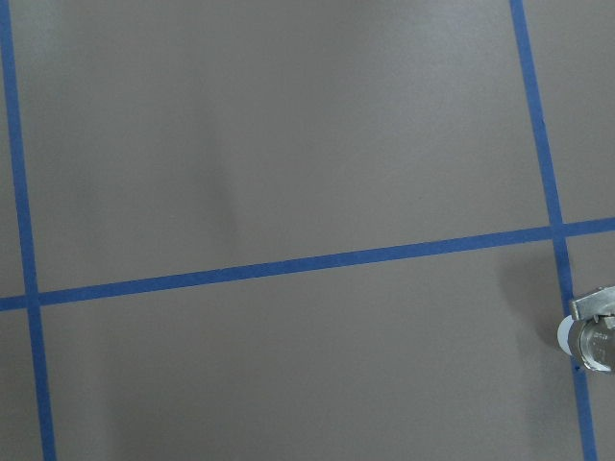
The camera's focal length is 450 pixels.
Question: Can you measure the surface at 586,94 to the surface at 405,139?
A) 0.294 metres
B) 0.143 metres
C) 0.070 metres
D) 0.602 metres
Answer: B)

Question: how about the surface at 409,197, is it farther than 0.8 metres from the camera
A) Yes
B) No
Answer: B)

Question: From this vantage point, how far off is the surface at 586,94?
A) 0.657 metres
B) 1.272 metres
C) 0.340 metres
D) 0.176 metres
Answer: C)

